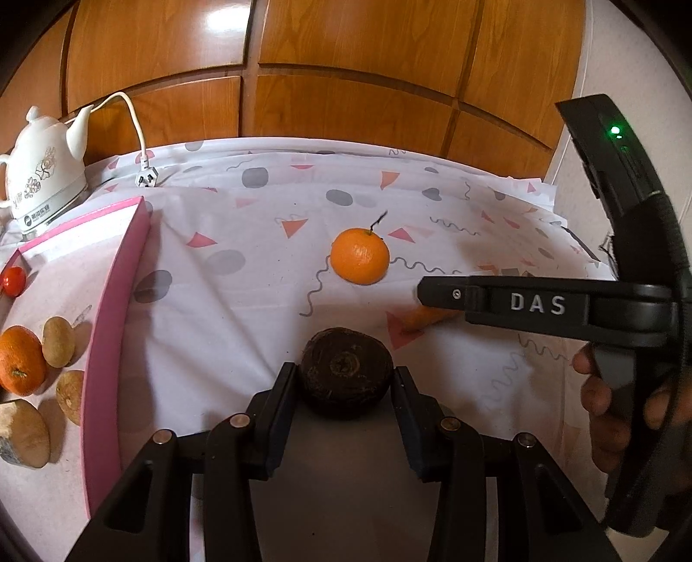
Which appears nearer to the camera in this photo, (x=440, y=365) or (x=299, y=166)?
(x=440, y=365)

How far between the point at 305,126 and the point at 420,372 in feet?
1.395

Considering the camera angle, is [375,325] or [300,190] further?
[300,190]

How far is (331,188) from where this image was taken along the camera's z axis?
0.968 feet

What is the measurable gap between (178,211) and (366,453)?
24.8cm

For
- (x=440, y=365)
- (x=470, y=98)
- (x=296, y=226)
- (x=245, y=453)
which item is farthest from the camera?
(x=470, y=98)

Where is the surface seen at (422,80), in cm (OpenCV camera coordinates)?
(14.3, -40.0, 34.1)

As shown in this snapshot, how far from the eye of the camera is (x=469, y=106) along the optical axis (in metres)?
0.387

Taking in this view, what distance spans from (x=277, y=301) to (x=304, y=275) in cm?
3.2

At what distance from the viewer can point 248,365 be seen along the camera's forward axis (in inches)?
4.83

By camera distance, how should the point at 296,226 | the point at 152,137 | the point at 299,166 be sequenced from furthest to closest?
1. the point at 152,137
2. the point at 299,166
3. the point at 296,226

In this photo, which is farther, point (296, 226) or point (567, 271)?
point (567, 271)

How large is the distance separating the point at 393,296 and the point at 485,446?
12.5 cm

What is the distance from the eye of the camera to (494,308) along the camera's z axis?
0.283 ft

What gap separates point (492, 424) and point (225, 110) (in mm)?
509

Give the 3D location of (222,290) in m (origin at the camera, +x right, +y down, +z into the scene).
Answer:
(-0.076, -0.007, 0.156)

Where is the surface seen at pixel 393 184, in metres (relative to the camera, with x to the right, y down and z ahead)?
(0.065, -0.151, 0.318)

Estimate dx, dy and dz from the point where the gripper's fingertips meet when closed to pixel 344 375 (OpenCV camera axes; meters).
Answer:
(0.001, -0.005, -0.026)

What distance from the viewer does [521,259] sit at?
0.891ft

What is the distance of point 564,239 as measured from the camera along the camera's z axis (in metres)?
0.396

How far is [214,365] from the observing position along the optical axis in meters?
0.118

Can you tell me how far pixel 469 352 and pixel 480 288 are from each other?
0.080 m

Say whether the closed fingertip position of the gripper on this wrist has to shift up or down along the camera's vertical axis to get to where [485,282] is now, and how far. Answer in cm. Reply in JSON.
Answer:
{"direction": "up", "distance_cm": 4.2}

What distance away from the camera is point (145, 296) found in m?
0.136

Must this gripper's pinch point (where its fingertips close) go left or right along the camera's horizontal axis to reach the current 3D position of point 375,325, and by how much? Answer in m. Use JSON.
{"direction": "right", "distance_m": 0.019}

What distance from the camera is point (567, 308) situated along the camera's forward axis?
0.204 feet

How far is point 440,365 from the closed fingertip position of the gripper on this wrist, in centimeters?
5.8
